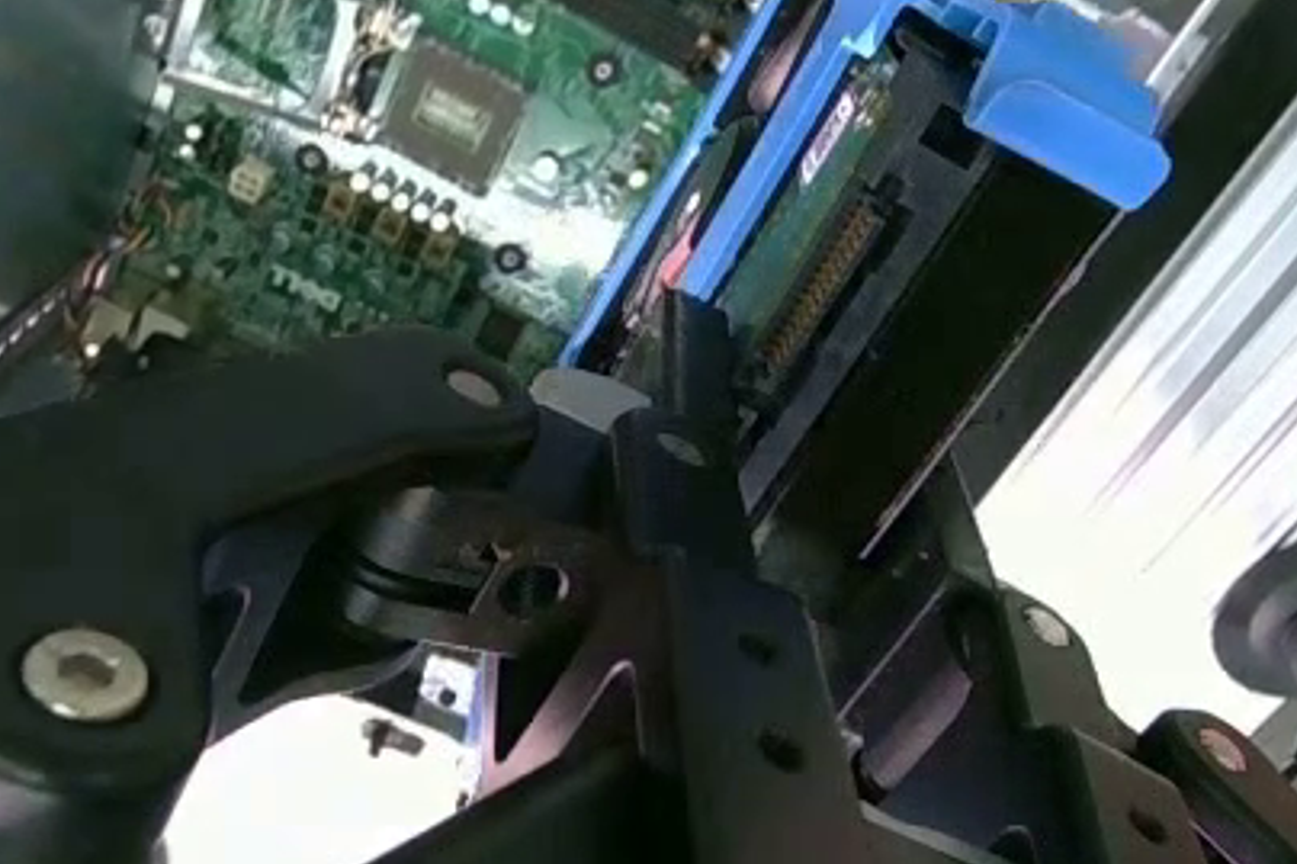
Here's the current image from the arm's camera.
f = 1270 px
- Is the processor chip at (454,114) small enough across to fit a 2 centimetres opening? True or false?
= false
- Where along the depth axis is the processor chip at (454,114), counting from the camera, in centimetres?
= 42.3
